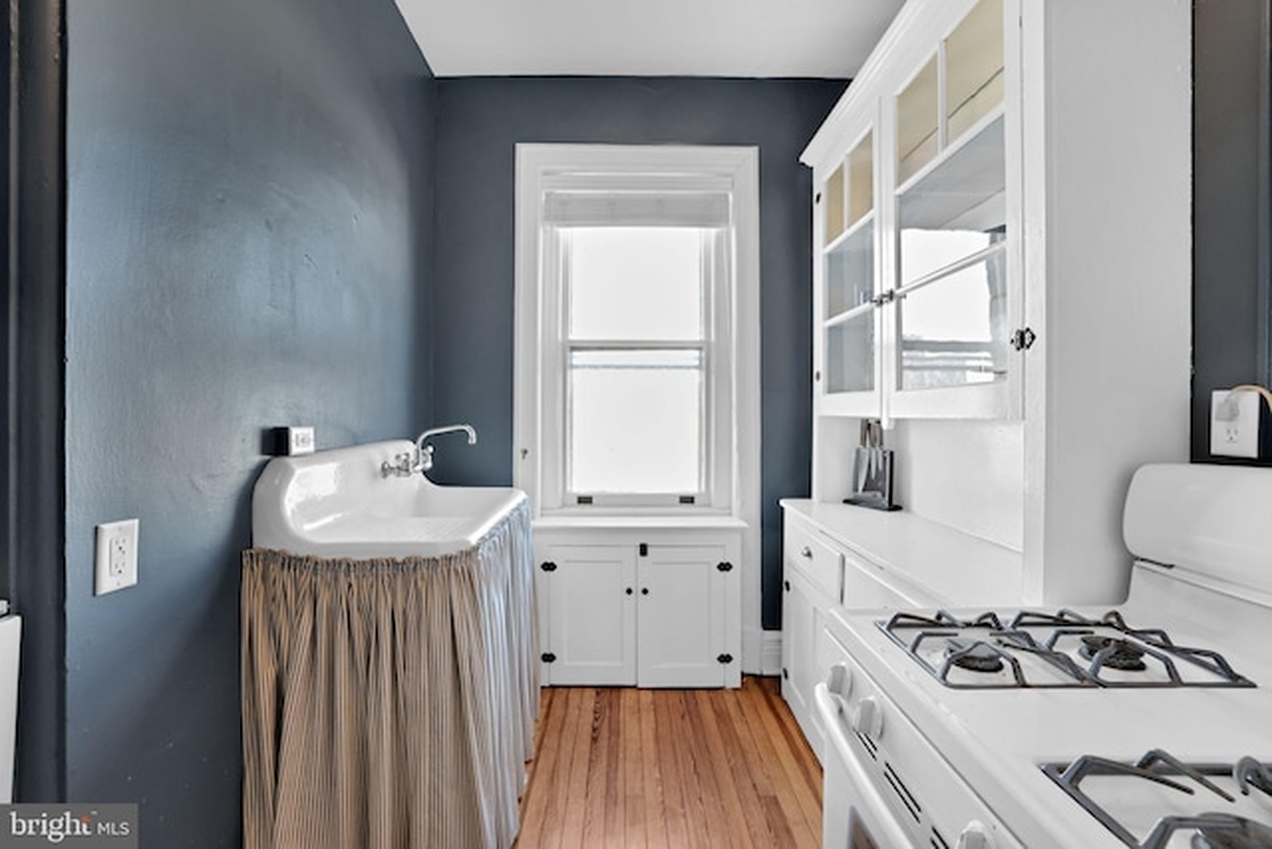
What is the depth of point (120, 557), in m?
1.09
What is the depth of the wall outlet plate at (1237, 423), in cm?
115.7
